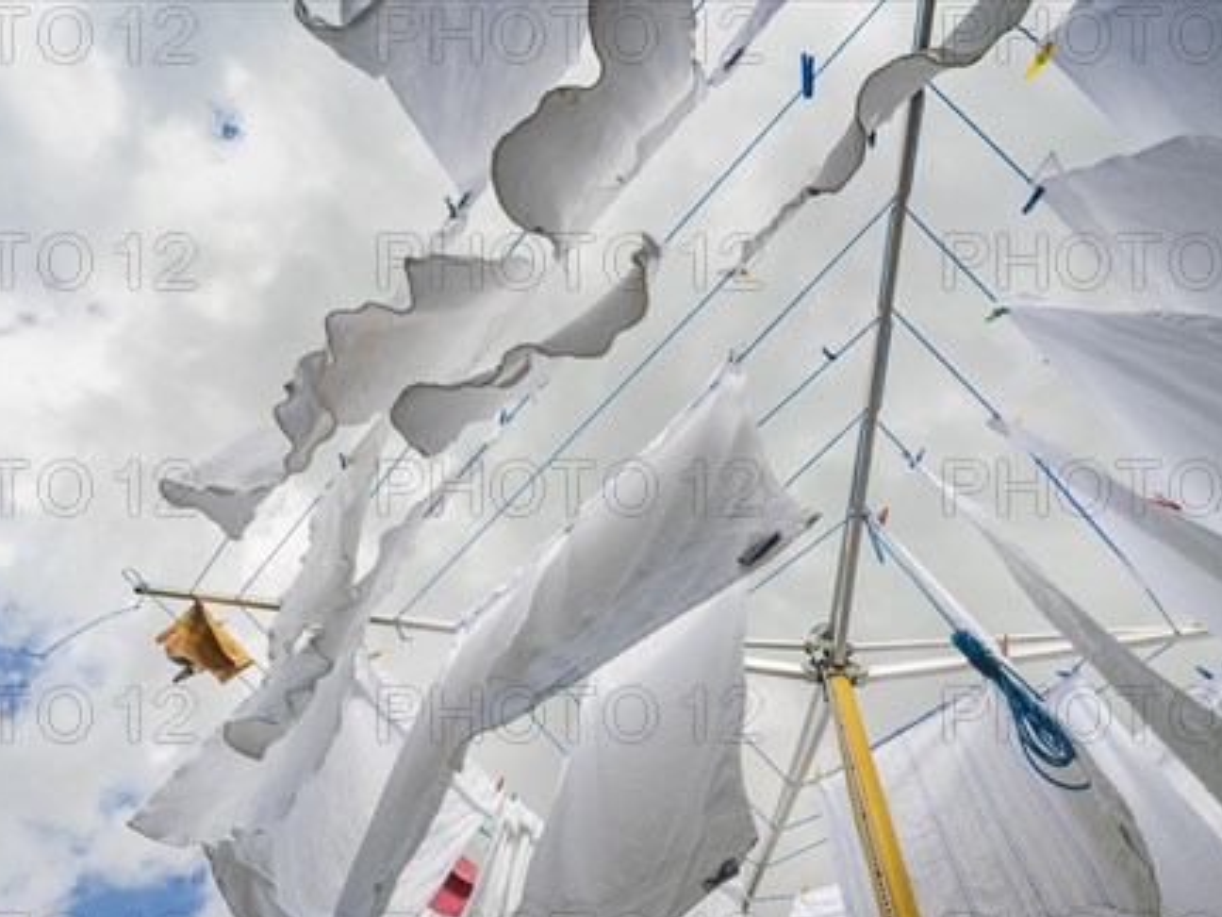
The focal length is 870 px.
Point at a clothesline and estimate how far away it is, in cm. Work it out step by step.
Location: (618, 391)
Endpoints: (397, 612), (883, 205)
Apparent span = √((883 - 397)² + (612 - 205)²) = 634 px
Actual span ≈ 114.5 cm
Depth = focal length × actual span / apparent span = 870 × 114.5 / 634 = 157.1 cm
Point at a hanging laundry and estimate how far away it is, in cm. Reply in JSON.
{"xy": [578, 615], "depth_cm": 101.7}
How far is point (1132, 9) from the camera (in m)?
0.963
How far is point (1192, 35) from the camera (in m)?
0.943
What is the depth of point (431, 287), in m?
0.880
